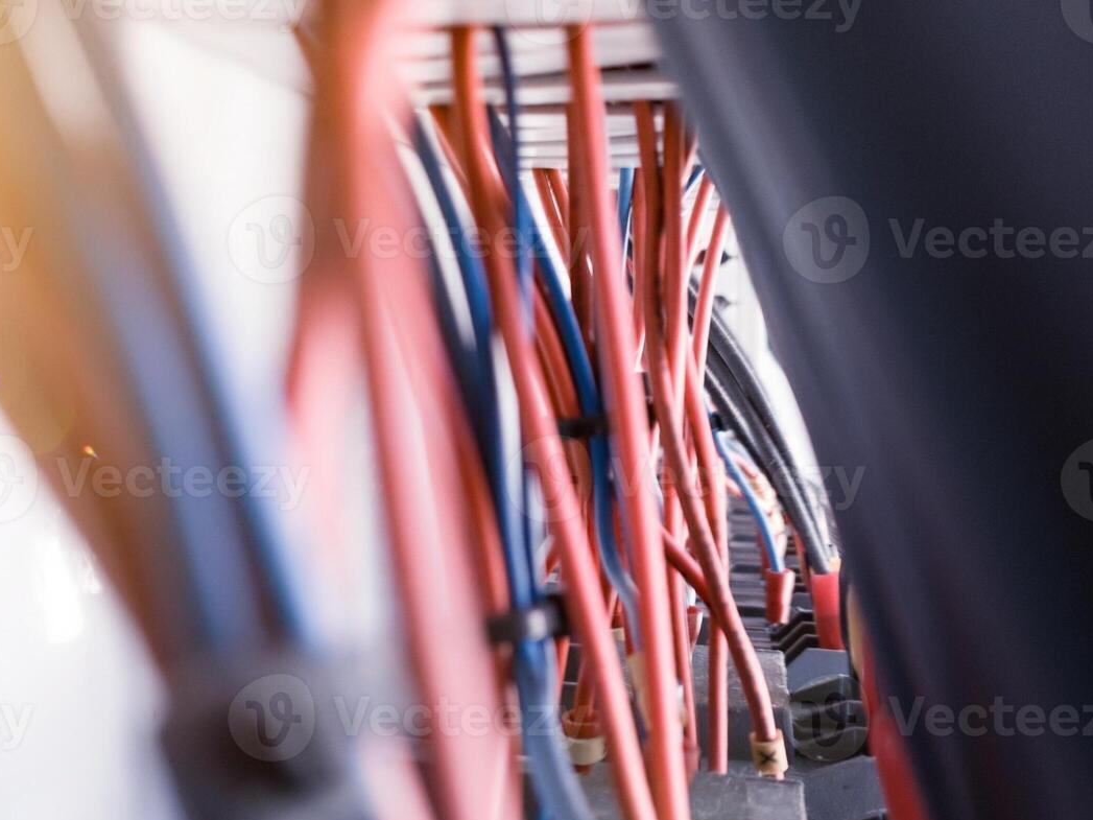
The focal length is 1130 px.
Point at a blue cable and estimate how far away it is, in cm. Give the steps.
Location: (180, 410)
Edges: (87, 31), (251, 640)
Size in pixels = √((251 - 87)² + (640 - 31)²) = 631 px
True size ≈ 7.0 cm
Depth = focal length × true size / size in pixels = 1130 × 7.0 / 631 = 12.5 cm
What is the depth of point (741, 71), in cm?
12.1
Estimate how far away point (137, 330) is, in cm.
12.3
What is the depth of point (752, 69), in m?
0.121
